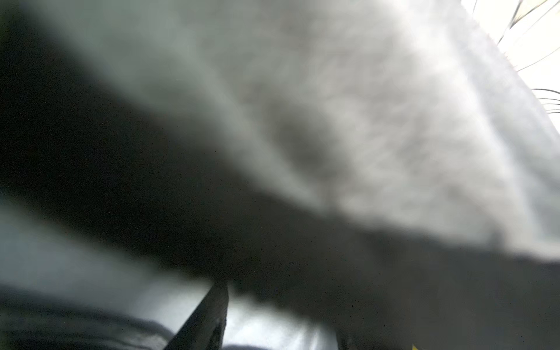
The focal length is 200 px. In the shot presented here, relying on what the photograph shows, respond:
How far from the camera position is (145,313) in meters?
0.105

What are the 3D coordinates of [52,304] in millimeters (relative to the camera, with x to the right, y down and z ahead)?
(-101, 54, 87)

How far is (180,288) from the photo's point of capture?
0.352ft

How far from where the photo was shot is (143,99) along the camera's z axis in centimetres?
9.4

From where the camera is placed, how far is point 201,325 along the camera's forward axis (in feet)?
0.217

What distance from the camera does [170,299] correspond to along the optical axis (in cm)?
10.7

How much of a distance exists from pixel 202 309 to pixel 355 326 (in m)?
0.054

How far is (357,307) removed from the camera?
0.120 metres

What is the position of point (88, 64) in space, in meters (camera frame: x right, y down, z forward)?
(-0.084, -0.046, 0.086)

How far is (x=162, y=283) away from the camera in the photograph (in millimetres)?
105

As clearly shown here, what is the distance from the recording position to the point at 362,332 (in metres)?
0.062

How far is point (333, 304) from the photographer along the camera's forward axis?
122mm

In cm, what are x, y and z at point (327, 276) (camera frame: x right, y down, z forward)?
(3.0, 5.9, 12.2)
